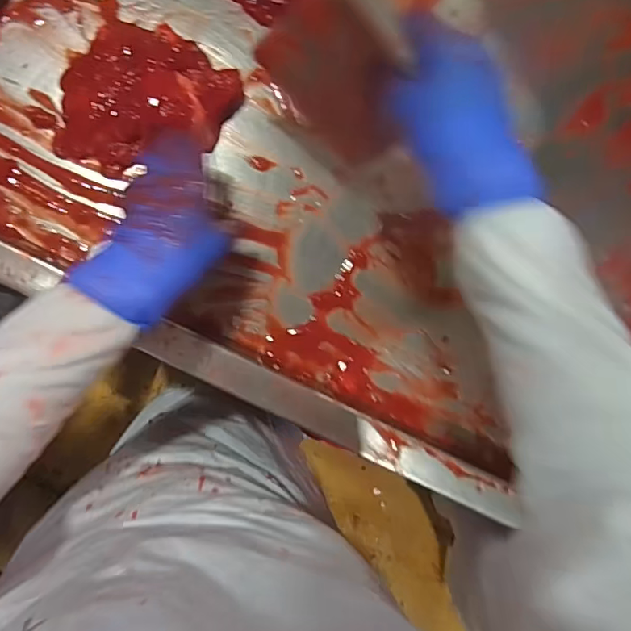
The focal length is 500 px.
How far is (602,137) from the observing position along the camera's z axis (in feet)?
1.90

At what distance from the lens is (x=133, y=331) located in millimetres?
345

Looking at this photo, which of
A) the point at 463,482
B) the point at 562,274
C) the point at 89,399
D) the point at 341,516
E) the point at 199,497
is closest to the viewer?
the point at 562,274

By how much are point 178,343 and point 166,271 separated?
0.464 ft

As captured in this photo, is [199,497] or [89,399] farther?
[89,399]

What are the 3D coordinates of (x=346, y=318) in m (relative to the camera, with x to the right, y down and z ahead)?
(0.031, 0.001, 0.543)

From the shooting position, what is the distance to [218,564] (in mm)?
242

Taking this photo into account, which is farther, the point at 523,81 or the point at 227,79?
the point at 523,81

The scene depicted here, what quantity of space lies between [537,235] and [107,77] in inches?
16.70

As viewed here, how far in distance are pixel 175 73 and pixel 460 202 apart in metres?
0.33

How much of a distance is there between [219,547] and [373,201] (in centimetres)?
38.9

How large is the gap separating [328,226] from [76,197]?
10.49 inches

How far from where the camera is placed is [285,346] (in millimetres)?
539

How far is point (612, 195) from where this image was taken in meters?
0.59

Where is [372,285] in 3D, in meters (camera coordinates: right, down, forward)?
(0.059, -0.034, 0.545)

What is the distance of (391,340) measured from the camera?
1.818 ft

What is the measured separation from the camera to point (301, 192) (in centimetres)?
52.9

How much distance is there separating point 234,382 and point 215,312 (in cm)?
7.3

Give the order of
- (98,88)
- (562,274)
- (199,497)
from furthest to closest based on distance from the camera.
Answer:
1. (98,88)
2. (199,497)
3. (562,274)

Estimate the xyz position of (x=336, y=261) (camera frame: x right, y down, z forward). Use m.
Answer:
(0.021, -0.059, 0.535)

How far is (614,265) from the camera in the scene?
0.60m

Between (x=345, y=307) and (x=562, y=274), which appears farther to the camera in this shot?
(x=345, y=307)

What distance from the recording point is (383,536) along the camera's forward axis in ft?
4.61
